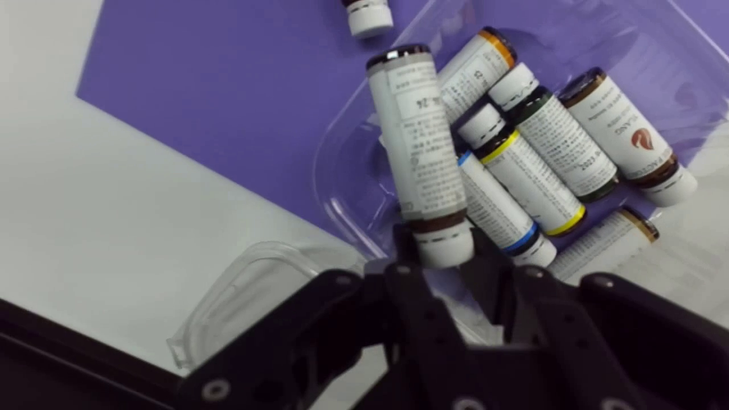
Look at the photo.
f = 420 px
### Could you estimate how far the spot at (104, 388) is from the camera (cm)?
28.7

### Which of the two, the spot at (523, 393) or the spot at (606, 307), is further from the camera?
spot at (606, 307)

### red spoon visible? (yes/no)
no

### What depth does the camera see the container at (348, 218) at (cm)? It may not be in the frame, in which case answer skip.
25.2

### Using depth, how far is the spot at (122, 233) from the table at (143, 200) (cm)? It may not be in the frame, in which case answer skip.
2.9

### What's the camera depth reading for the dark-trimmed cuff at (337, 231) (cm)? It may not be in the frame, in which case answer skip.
skip

